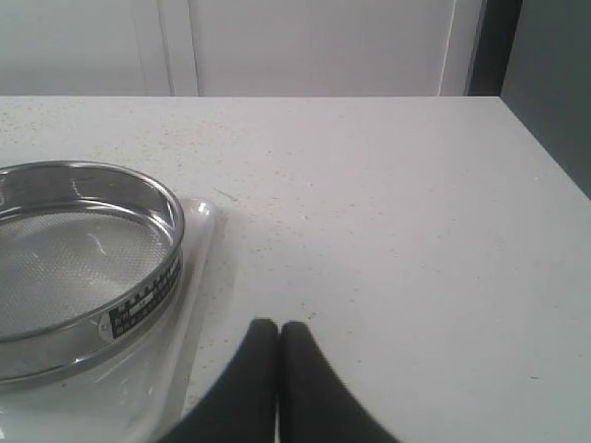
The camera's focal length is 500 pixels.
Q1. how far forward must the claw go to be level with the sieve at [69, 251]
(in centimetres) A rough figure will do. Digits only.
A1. 30

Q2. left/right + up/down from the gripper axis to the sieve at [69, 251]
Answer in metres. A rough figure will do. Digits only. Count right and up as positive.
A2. -0.18, -0.10

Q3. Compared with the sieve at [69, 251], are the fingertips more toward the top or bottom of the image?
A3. bottom

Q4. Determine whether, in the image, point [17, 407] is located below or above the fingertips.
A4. below

